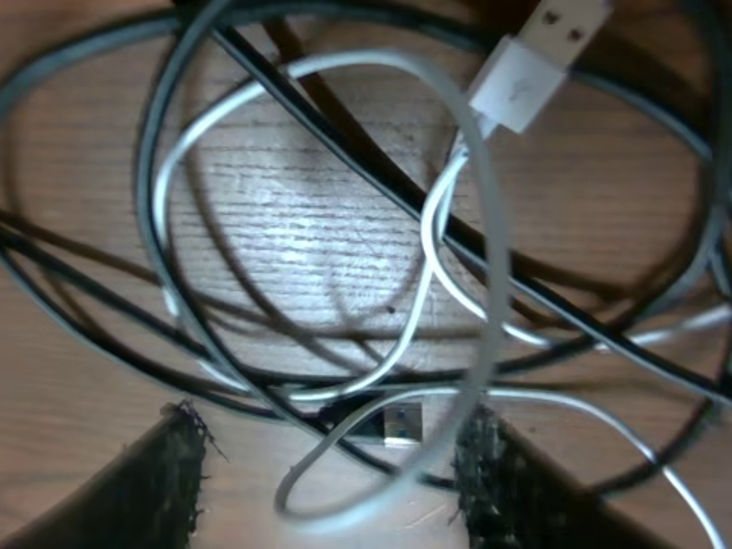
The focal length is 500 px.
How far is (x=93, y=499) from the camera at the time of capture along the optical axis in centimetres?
5.8

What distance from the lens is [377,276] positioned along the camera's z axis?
142mm

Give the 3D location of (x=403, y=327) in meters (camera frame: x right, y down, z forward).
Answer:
(0.011, 0.016, 0.151)

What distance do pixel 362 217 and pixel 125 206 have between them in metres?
0.066

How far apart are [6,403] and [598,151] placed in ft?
0.737

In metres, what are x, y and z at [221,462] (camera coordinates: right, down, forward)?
(-0.060, 0.078, 0.200)

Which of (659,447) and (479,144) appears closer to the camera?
(479,144)

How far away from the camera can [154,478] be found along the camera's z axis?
6.5cm

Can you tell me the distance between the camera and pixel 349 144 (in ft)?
0.388

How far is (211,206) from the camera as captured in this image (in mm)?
131

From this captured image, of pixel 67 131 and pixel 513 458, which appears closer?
pixel 513 458

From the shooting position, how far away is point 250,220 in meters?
0.133

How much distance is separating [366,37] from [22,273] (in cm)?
12.1

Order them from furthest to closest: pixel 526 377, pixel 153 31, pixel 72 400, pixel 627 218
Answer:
pixel 72 400 > pixel 526 377 > pixel 627 218 > pixel 153 31

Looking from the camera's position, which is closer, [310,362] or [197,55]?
[197,55]

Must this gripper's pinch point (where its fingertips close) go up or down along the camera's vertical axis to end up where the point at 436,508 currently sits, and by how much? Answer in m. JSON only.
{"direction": "down", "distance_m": 0.063}

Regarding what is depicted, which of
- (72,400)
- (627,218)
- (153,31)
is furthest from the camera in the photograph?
(72,400)

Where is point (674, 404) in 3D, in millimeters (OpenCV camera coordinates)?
(96, 41, 164)

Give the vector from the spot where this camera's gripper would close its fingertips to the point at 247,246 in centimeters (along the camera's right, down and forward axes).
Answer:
(-2.4, -4.2, 4.3)

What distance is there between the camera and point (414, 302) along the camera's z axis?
14.2cm

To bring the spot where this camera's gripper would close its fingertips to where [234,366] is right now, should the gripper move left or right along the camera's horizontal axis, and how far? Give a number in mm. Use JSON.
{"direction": "left", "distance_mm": 32}

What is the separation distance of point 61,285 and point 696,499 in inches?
9.22

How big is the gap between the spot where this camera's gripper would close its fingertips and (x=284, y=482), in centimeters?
11.9

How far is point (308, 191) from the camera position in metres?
0.127

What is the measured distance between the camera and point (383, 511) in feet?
0.691

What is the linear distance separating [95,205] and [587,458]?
0.600 feet
